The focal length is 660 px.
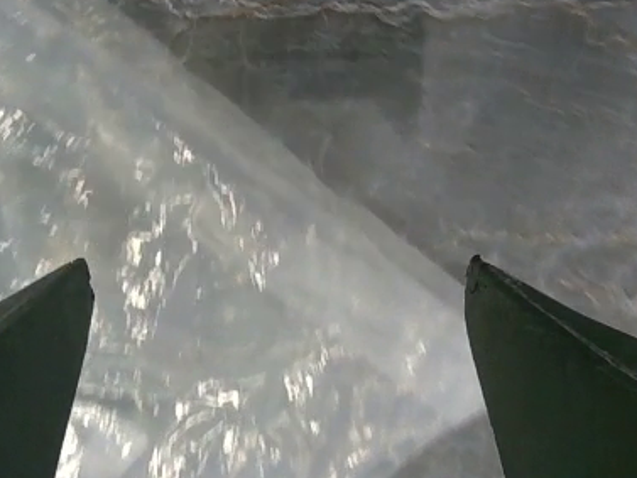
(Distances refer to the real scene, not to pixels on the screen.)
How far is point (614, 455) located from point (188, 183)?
0.12 metres

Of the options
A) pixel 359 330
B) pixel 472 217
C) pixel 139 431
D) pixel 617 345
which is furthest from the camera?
pixel 139 431

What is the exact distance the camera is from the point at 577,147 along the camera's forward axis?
18.0 cm

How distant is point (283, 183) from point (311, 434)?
0.11 meters

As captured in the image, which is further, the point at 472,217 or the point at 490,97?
the point at 472,217

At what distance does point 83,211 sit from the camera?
18.0 cm

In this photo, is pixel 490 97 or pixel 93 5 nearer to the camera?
pixel 93 5

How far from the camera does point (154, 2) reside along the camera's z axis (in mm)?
146

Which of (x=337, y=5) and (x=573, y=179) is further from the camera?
(x=573, y=179)

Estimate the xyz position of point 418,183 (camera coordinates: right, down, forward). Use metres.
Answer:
(0.027, -0.016, 0.183)

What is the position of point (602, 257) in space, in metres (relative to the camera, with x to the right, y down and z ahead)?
(0.086, 0.005, 0.205)

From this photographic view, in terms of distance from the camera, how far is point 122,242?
0.614 ft

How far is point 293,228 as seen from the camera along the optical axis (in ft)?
0.62

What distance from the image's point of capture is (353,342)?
21.9 centimetres

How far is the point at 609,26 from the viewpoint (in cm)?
15.9

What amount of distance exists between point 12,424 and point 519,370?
8.7cm

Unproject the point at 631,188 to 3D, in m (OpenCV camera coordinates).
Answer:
(0.088, -0.014, 0.189)

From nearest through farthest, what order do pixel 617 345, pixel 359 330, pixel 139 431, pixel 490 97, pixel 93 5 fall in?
1. pixel 617 345
2. pixel 93 5
3. pixel 490 97
4. pixel 359 330
5. pixel 139 431

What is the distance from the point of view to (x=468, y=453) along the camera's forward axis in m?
0.26

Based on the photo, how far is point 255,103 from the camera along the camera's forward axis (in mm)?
164

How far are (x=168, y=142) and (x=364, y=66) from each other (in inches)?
2.12

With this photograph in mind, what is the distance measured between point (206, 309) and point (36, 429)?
0.09 m

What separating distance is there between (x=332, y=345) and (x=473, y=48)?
106 millimetres
